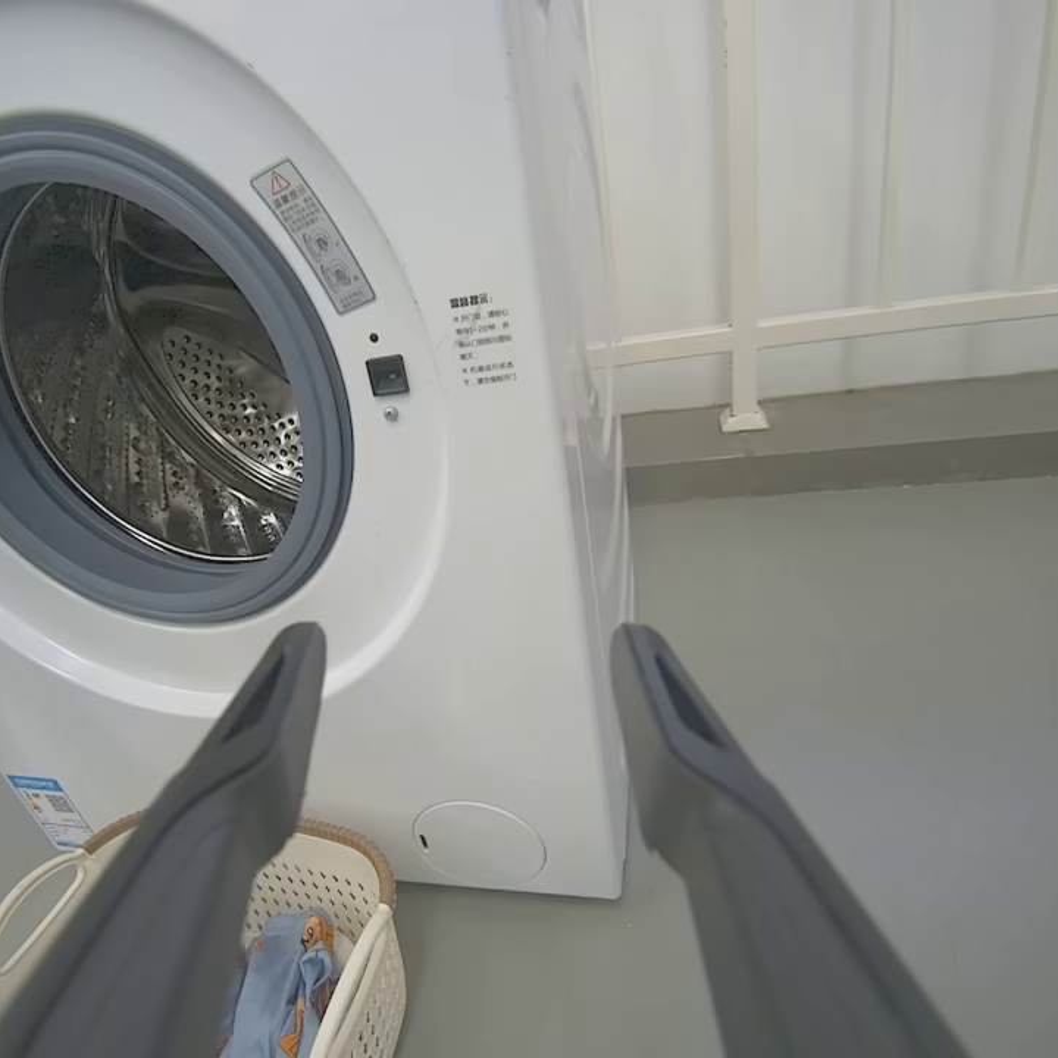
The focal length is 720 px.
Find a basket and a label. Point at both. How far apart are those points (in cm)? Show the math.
Basket: pixel (331, 872), depth: about 52.0 cm
Label: pixel (291, 200), depth: about 34.8 cm
Difference across the image: about 41.1 cm
Depth difference = 52.0 - 34.8 = 17.2 cm
Total distance = sqrt(difference across the image^2 + depth difference^2) = sqrt(41.1^2 + 17.2^2) = 44.6 cm
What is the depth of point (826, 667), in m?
0.73
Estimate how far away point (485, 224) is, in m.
0.32
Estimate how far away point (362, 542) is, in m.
0.44
